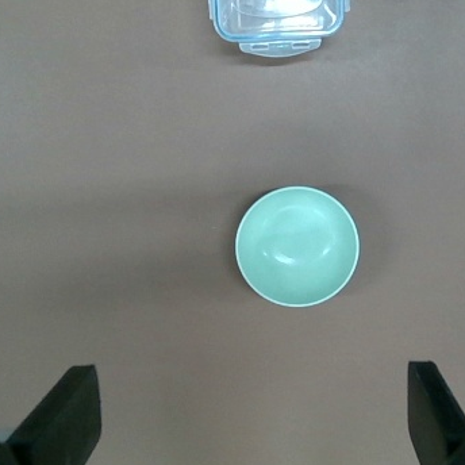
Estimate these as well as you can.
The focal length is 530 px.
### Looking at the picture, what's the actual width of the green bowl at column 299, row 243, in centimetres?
13.7 centimetres

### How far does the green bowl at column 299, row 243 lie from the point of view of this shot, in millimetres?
615 millimetres

